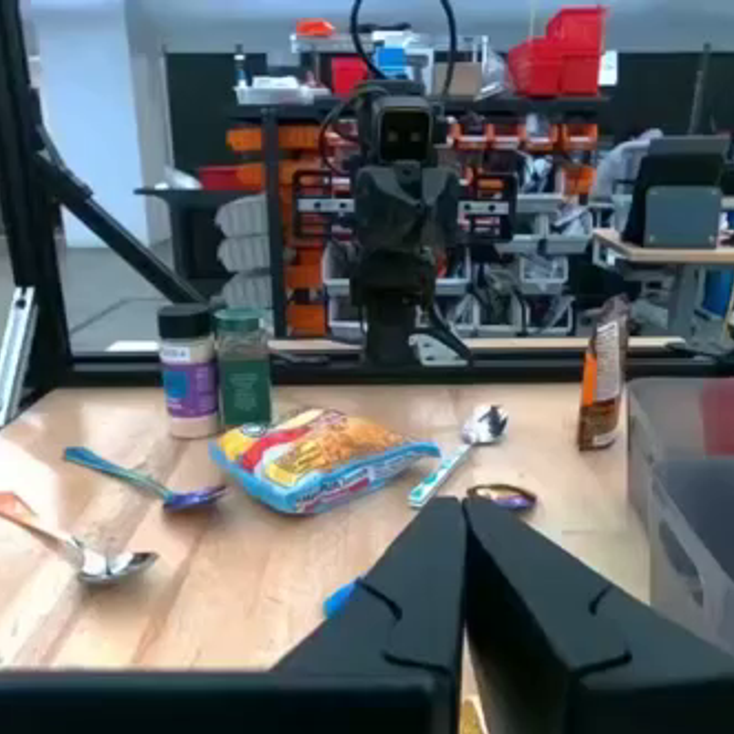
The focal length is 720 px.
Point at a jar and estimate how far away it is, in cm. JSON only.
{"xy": [186, 319], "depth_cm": 59.4}
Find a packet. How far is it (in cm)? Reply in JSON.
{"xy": [312, 460], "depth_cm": 49.4}
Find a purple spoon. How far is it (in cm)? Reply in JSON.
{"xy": [180, 500], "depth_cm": 49.2}
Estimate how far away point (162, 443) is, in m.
0.613
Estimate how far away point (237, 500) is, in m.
0.515
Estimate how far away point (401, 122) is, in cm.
57.4
